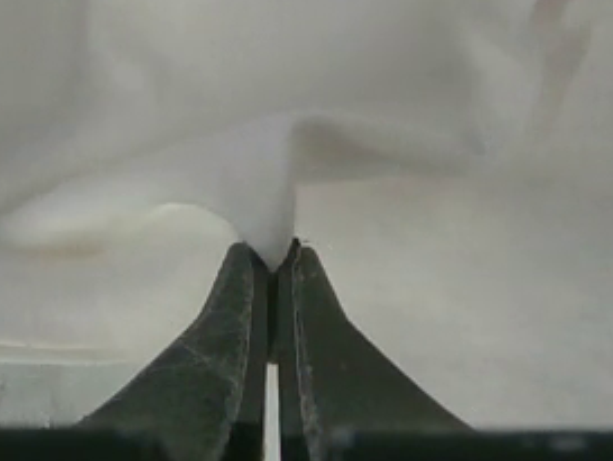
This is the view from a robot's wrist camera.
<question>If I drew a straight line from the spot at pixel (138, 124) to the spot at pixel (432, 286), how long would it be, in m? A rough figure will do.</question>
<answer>Looks like 0.08 meters.</answer>
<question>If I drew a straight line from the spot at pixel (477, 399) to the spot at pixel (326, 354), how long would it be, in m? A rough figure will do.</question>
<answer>Looks like 0.10 meters.</answer>
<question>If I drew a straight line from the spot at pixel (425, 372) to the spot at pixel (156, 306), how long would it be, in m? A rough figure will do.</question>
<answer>Looks like 0.06 meters.</answer>
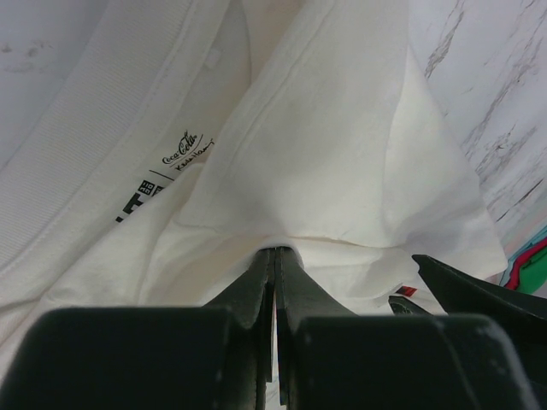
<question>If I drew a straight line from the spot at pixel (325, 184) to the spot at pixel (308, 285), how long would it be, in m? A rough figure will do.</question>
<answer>Looks like 0.06 meters.</answer>
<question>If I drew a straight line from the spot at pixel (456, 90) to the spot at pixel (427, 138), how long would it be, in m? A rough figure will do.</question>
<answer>Looks like 0.04 meters.</answer>
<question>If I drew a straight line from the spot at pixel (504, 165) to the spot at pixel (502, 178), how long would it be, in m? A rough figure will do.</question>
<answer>Looks like 0.03 meters.</answer>
